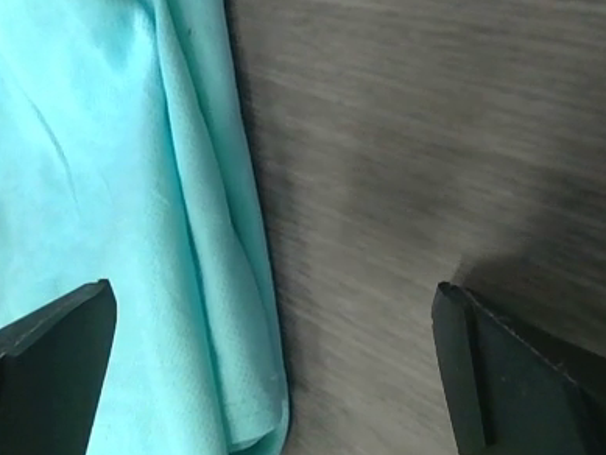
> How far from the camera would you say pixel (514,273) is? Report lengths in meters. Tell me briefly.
Pixel (514,273) has a depth from the camera of 0.142 m.
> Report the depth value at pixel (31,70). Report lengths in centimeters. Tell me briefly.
The range from the camera to pixel (31,70) is 19.1 cm.
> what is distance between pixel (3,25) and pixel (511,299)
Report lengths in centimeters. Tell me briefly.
The estimated distance from pixel (511,299) to pixel (3,25) is 16.9 cm.
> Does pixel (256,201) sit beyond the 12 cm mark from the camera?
Yes.
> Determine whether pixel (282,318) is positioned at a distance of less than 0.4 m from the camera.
Yes.
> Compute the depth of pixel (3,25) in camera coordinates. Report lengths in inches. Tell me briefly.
The estimated depth of pixel (3,25) from the camera is 7.3 in.
